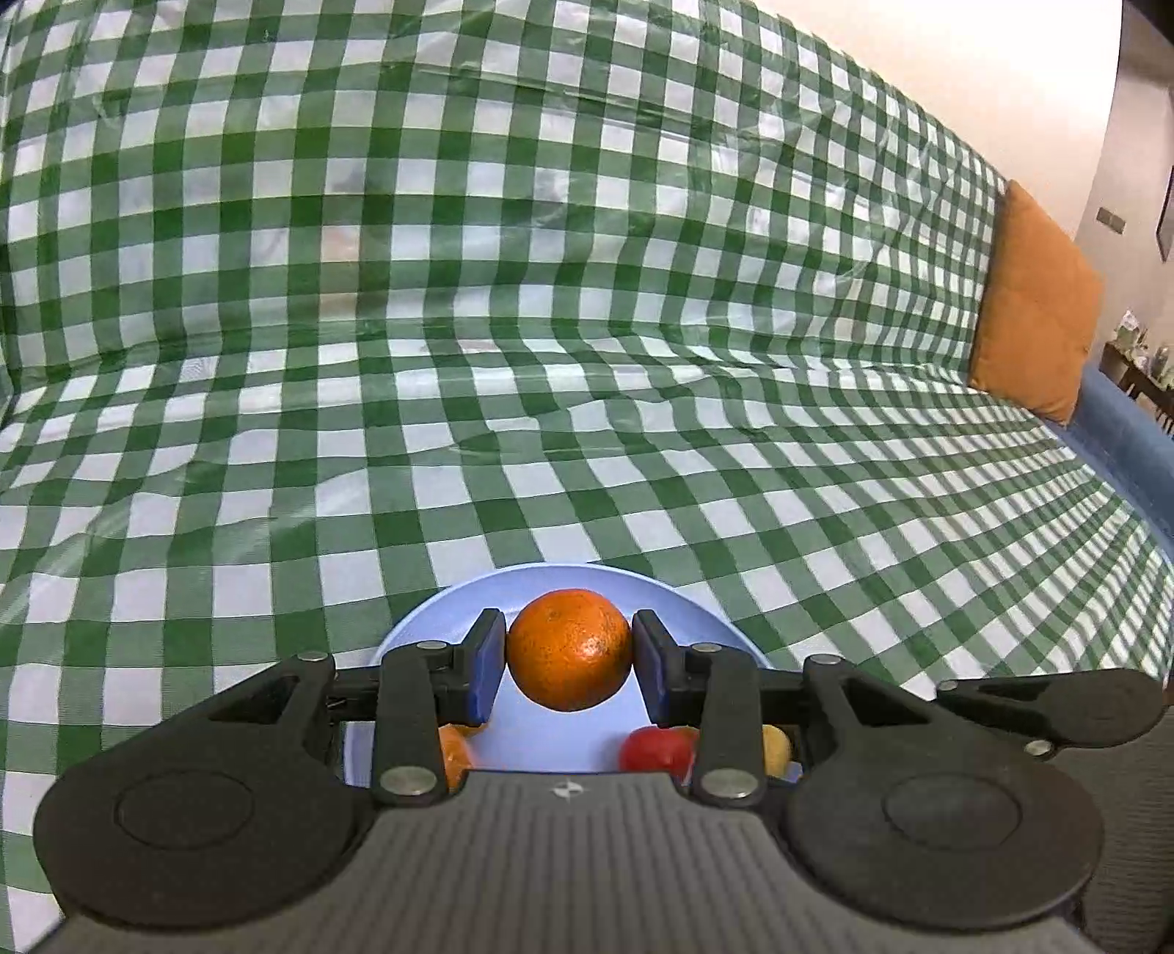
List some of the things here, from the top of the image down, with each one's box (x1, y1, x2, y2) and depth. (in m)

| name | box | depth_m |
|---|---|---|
| white plate | [343, 564, 770, 787] | 0.221 |
| red fruit | [618, 727, 693, 783] | 0.204 |

